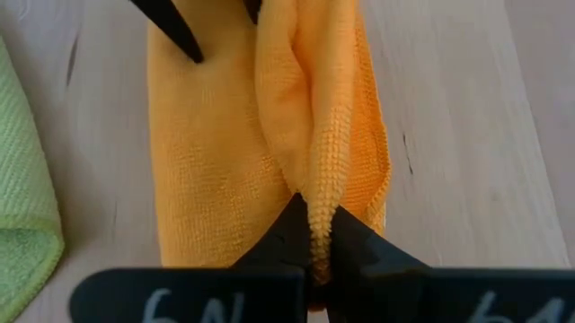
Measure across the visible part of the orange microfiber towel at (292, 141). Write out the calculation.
Physical size ≈ 10.2 cm
Edges: (151, 141), (385, 141)
Apparent size = 385 - 151 = 234 px
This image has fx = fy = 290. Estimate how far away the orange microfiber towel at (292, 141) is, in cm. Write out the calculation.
Distance from the camera = focal length * physical size / apparent size = 290 * 10.2 / 234 = 12.6 cm
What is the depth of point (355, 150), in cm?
12.6
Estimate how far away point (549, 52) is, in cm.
16.3
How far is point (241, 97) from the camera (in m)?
0.13
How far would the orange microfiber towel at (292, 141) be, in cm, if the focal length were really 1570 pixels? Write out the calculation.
Distance from the camera = focal length * physical size / apparent size = 1570 * 10.2 / 234 = 68.4 cm
